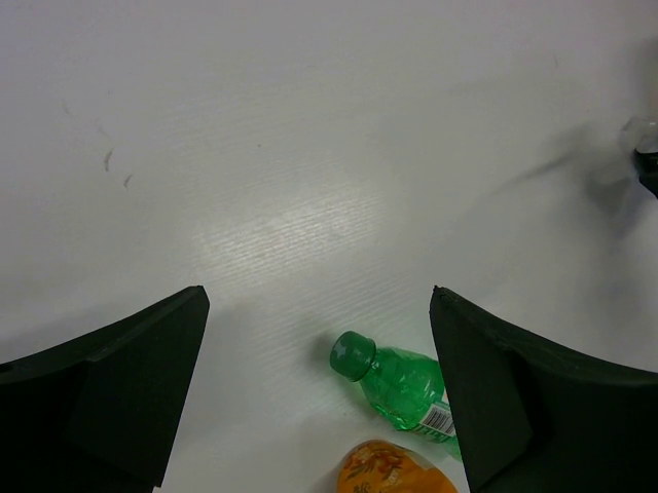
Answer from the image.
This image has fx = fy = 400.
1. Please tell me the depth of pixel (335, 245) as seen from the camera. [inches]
Approximately 12.4 in.
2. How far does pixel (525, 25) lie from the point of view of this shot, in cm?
Approximately 43.8 cm.
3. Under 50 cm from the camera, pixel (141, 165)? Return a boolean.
True
